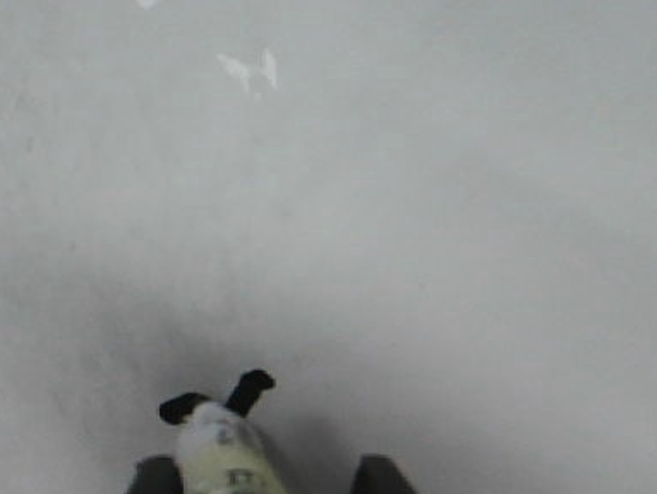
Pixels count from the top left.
is pixel <249, 232> further away than 21 cm from cam
no
what is distance of pixel <465, 230> to the camera
Use centimeters.
15
Say how far pixel <465, 230> is from pixel <249, 232>. Use centimeters.
4
Has pixel <7, 225> got more than 40 cm of space between it and the camera?
no
